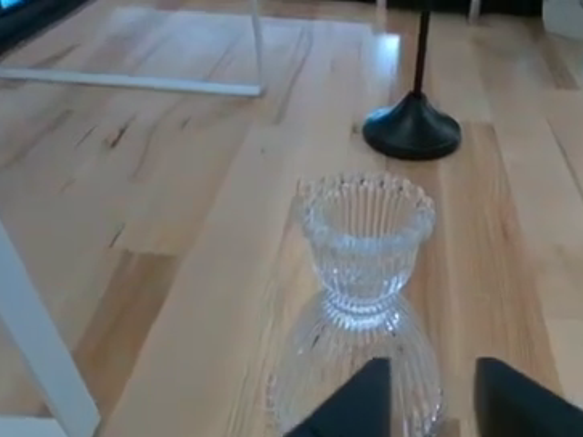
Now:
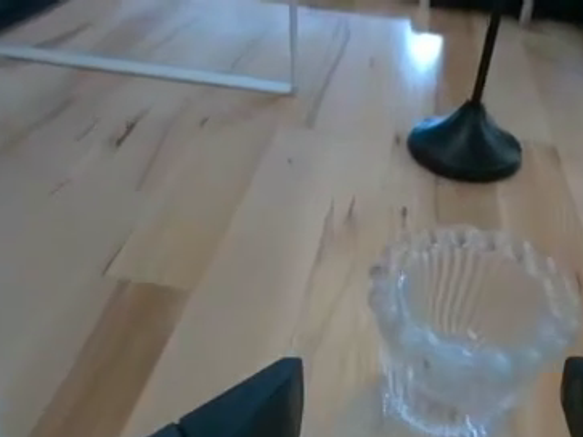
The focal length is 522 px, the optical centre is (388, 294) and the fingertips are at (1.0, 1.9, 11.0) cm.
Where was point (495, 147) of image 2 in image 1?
[437, 129]
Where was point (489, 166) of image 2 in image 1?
[431, 146]
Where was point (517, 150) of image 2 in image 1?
[457, 130]
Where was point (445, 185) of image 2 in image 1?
[395, 164]
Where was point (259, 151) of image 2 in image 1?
[235, 146]
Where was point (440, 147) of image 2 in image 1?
[390, 132]
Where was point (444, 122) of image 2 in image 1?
[392, 111]
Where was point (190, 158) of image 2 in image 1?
[175, 154]
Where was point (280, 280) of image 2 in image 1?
[256, 246]
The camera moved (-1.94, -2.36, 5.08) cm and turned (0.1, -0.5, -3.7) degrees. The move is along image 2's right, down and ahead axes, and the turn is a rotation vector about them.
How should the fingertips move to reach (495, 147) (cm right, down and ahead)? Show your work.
Match in image 1: (437, 129)
Lens distortion: small
With the camera's turn undone = (437, 129) rotated by (-0.1, 0.5, 3.7) degrees = (452, 133)
Parallax in x = 452 - 495 = -43 px
Pixels from centre = 452 - 388 = 64 px
Depth = (focal length * move right - pixels from centre * move ahead) / parallax = (522 * (-1.94) - 64 * 5.08) / (-43) = (-1012.68 - 325.12) / (-43) = -1337.8 / (-43) = 31.1 cm
Right of the camera = (x - centre x) * depth / focal length = (495 - 388) * 31.1 / 522 = 6.4 cm
Down from the camera = (y - centre y) * depth / focal length = (147 - 294) * 31.1 / 522 = -8.8 cm
From the fingertips = (right, down, depth) - fingertips = (6.4, -8.8, 31.1) - (1.0, 1.9, 11.0) = (5.4, -10.7, 20.1) cm
Between the fingers? no
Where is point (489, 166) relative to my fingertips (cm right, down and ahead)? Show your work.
Match in image 1: (431, 146)
Lens distortion: small
With the camera's turn undone = (431, 146) rotated by (-0.1, 0.5, 3.7) degrees = (445, 150)
Parallax in x = 445 - 489 = -44 px
Pixels from centre = 445 - 388 = 57 px
Depth = (focal length * move right - pixels from centre * move ahead) / parallax = (522 * (-1.94) - 57 * 5.08) / (-44) = (-1012.68 - 289.56) / (-44) = -1302.24 / (-44) = 29.6 cm
Right of the camera = (x - centre x) * depth / focal length = (489 - 388) * 29.6 / 522 = 5.7 cm
Down from the camera = (y - centre y) * depth / focal length = (166 - 294) * 29.6 / 522 = -7.3 cm
From the fingertips = (right, down, depth) - fingertips = (5.7, -7.3, 29.6) - (1.0, 1.9, 11.0) = (4.7, -9.2, 18.6) cm
Between the fingers? no
